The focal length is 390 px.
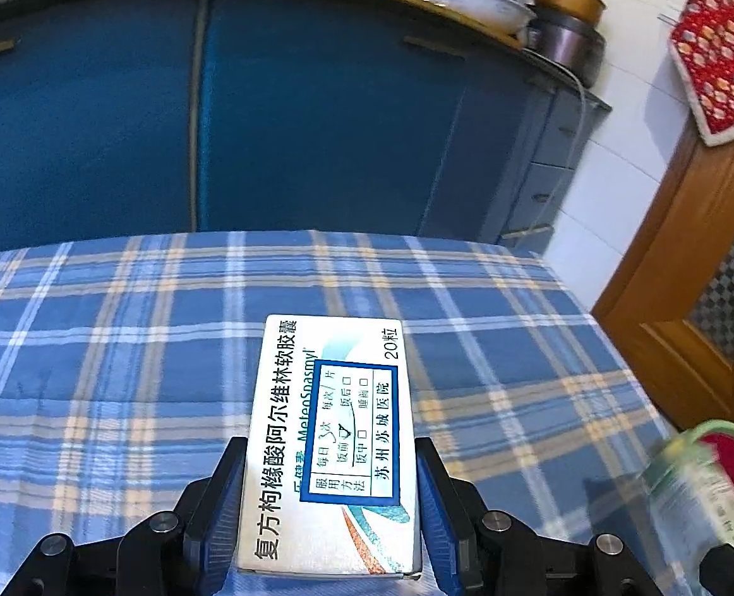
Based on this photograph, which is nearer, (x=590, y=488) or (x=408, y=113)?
(x=590, y=488)

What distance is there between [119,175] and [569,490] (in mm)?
503

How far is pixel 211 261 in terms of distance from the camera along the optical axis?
0.872 ft

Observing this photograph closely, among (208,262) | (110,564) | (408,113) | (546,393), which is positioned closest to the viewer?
(110,564)

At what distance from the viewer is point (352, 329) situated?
13.4 centimetres

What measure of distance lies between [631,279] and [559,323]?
1045 mm

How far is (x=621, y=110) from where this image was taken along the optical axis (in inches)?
38.28

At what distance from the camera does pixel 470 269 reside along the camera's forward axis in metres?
0.332

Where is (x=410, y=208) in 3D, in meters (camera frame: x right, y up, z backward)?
(0.085, 0.175, -0.747)

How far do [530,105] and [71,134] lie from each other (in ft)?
2.877

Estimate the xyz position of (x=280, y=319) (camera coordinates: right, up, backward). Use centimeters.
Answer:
(-3.0, -0.7, -13.5)

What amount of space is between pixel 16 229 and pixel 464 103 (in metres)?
0.721

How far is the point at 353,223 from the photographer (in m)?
0.671

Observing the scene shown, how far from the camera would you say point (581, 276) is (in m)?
1.279

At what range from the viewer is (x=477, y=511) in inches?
3.03

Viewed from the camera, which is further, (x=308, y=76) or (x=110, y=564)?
(x=308, y=76)

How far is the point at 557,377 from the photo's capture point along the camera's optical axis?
246 millimetres

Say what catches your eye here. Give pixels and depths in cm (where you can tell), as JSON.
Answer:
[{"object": "white medicine box", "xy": [336, 419], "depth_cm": 11.0}, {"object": "plaid table", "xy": [90, 419], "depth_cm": 15.1}, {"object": "green box", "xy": [684, 507]}]
